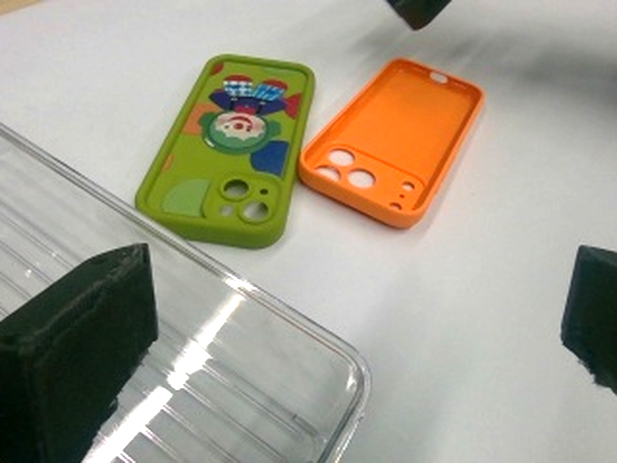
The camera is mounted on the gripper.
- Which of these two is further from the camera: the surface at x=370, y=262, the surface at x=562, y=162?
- The surface at x=562, y=162 is more distant.
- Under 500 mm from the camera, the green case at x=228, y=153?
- Yes
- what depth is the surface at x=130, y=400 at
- 162 mm from the camera.
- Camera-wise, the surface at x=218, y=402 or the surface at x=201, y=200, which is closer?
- The surface at x=218, y=402 is nearer.
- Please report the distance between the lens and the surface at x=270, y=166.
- 231 mm or so.
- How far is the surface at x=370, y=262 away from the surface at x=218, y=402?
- ~95 mm
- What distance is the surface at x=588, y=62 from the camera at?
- I'd say 354 mm.
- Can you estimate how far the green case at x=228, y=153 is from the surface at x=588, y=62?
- About 329 mm.
